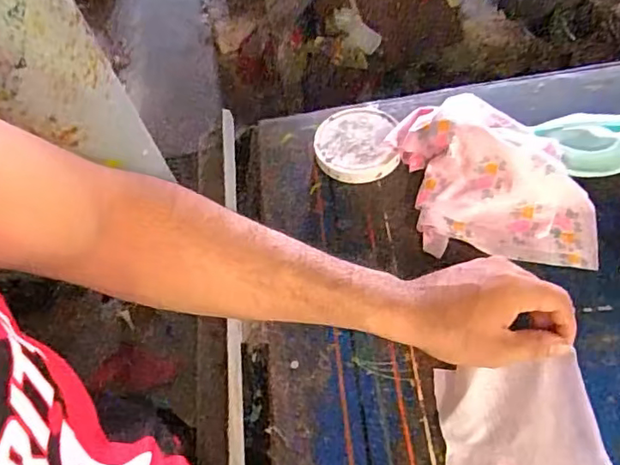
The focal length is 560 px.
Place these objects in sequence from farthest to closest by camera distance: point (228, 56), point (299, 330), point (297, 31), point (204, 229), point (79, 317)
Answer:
point (228, 56), point (297, 31), point (299, 330), point (79, 317), point (204, 229)

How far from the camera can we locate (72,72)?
0.437 m

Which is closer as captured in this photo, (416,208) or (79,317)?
(79,317)

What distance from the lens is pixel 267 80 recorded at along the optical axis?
7.324 feet

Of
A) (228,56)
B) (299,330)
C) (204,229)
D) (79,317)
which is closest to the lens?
(204,229)

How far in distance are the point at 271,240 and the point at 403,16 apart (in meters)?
1.783

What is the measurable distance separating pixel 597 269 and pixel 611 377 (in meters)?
0.097

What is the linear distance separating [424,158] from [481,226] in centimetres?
9.2

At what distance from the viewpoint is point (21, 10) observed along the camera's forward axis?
0.386 m

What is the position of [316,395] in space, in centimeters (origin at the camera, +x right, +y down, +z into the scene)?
(0.5, 13.7, 47.1)

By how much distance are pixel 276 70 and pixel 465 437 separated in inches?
76.03

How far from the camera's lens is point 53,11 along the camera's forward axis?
0.408m

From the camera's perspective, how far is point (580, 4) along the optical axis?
6.289ft

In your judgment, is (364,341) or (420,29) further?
(420,29)

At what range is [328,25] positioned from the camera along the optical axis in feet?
6.022

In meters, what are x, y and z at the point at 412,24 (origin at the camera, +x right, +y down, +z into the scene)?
(0.365, -0.744, 2.004)

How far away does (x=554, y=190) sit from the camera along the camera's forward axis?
525 mm

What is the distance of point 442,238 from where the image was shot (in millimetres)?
517

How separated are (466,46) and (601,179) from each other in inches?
63.32

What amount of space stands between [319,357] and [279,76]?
186.3 cm

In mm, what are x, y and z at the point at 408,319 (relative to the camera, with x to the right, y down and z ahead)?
(73, 65, 416)

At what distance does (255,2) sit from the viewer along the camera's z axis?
205.2 centimetres

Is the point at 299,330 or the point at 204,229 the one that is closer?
the point at 204,229
